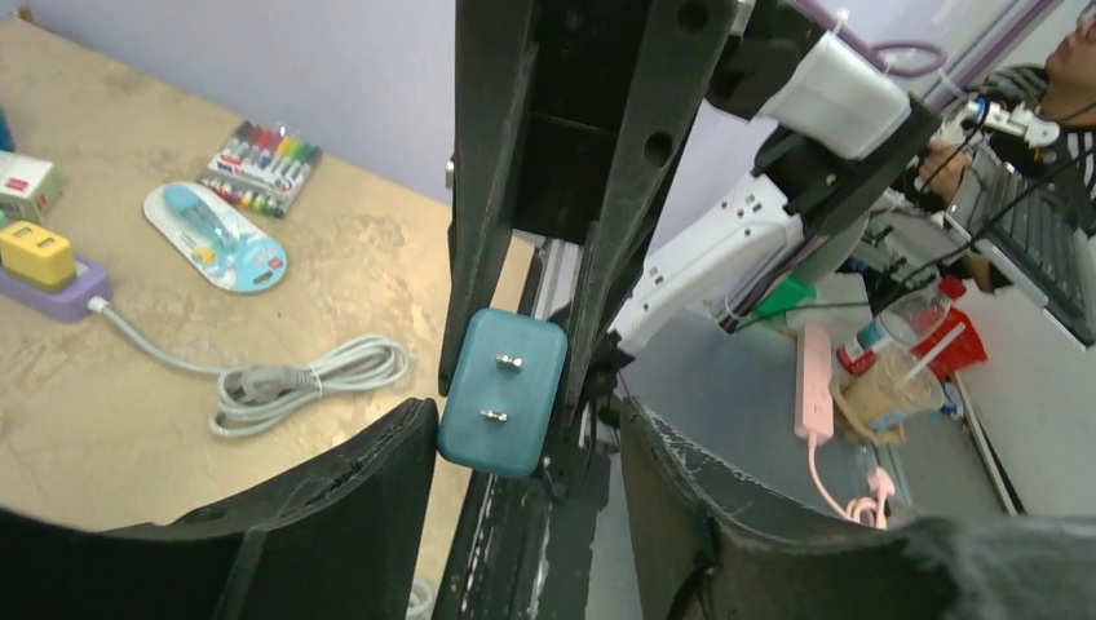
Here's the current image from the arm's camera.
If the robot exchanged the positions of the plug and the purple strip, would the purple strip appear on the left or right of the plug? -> right
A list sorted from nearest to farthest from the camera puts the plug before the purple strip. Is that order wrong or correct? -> correct
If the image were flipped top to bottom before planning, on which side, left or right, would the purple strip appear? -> left
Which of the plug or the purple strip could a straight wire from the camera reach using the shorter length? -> the plug
